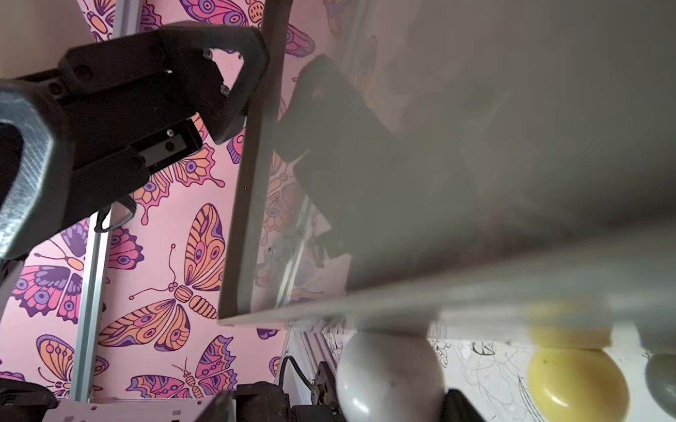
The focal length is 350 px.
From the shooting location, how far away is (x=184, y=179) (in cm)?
64.1

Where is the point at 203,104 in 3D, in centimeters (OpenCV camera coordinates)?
(-7.4, -5.5, 19.1)

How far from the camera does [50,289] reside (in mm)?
623

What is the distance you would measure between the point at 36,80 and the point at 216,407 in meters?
0.159

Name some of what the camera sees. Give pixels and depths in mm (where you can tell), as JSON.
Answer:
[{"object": "white knob", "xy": [387, 388], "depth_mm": 77}, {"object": "yellow knob", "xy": [577, 391]}]

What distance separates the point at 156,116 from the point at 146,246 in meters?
0.549

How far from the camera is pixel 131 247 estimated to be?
64.5 centimetres

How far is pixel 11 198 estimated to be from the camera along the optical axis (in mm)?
112

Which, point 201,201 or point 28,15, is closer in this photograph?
point 28,15

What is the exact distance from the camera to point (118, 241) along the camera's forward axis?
635 millimetres

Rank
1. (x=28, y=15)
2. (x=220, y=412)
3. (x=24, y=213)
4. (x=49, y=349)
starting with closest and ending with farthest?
(x=220, y=412) < (x=24, y=213) < (x=28, y=15) < (x=49, y=349)

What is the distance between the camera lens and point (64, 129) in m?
0.104

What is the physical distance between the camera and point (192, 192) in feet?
2.135

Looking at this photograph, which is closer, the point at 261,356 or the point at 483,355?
the point at 483,355

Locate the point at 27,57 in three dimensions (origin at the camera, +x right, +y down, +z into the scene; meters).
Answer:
(-0.137, -0.063, 0.152)

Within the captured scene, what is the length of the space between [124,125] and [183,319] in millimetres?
632

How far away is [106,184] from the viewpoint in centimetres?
15.9

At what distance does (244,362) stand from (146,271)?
285 millimetres
